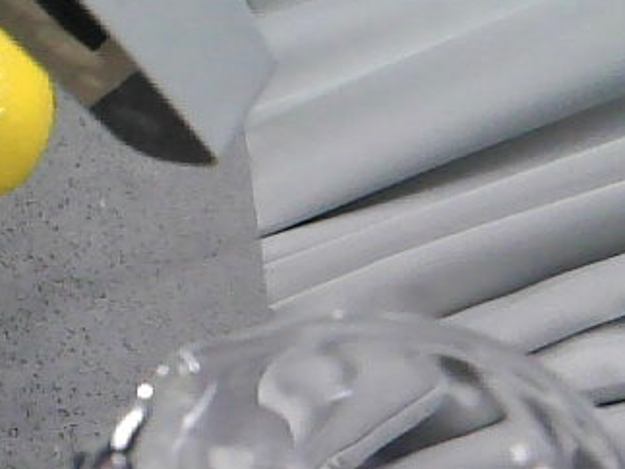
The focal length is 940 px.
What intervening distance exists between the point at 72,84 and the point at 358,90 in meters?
0.57

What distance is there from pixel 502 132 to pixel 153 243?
0.26 metres

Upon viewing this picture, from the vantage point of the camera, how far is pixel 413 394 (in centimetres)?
10.9

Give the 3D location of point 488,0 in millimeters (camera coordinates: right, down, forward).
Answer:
(129, -170, 701)

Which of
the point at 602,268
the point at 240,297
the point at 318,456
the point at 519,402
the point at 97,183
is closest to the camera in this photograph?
the point at 318,456

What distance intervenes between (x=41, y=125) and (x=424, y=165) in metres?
0.39

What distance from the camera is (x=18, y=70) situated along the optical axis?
1.080 ft

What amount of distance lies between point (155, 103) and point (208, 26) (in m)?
0.01

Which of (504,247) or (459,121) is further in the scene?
(459,121)

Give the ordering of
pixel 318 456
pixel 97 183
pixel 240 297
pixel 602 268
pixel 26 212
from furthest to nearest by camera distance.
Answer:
pixel 240 297, pixel 602 268, pixel 97 183, pixel 26 212, pixel 318 456

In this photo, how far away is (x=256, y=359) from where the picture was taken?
3.89 inches

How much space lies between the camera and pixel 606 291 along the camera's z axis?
55.7 centimetres

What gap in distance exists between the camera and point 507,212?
0.62 meters

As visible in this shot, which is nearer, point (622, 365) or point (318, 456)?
point (318, 456)

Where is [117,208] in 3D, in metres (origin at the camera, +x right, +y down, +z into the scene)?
(-0.106, -0.014, 0.526)

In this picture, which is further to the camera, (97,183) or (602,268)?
(602,268)

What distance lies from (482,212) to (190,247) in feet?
0.63

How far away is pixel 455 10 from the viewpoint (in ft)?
2.34

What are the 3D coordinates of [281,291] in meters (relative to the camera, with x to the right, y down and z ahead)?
(-0.022, 0.041, 0.677)

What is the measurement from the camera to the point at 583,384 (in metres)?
0.55

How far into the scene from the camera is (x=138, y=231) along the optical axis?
0.54 m

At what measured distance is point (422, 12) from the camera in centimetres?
72.7
